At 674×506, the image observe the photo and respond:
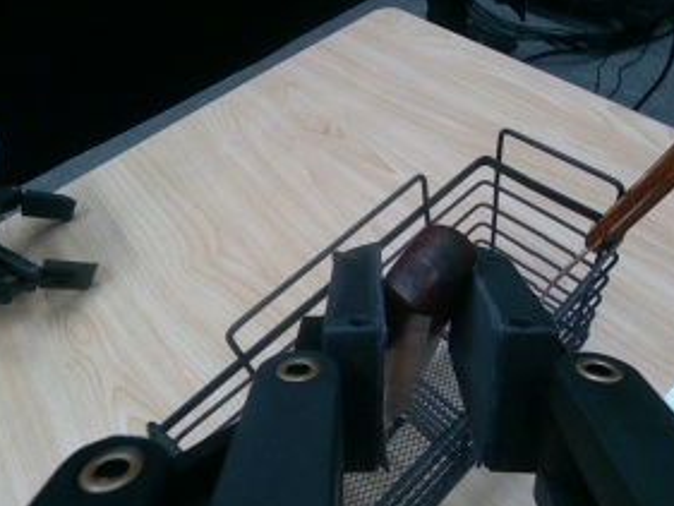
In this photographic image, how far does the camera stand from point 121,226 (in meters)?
0.479

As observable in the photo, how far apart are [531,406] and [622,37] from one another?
1.767m

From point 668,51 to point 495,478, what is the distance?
1.619m

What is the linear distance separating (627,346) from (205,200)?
359 millimetres

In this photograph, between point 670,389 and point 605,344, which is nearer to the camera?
point 670,389

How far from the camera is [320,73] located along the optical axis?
0.576 m

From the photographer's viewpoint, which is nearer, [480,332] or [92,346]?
[480,332]

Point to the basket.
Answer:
[507,183]

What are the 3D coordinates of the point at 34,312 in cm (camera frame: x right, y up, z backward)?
(-24.4, -4.9, -43.3)

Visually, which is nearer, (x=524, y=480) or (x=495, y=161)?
(x=495, y=161)

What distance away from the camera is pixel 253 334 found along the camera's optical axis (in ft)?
1.242

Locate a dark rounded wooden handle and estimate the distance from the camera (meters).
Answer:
[432, 267], 0.092 meters

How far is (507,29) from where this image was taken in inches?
62.41

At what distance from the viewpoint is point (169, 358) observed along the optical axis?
38.0 centimetres

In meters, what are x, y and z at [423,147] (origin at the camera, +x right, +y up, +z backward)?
(0.078, 0.095, -0.470)

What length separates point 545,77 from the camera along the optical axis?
0.503 metres

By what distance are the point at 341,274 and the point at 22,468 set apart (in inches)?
13.97

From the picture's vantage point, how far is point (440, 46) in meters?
0.568

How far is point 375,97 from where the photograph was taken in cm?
53.1
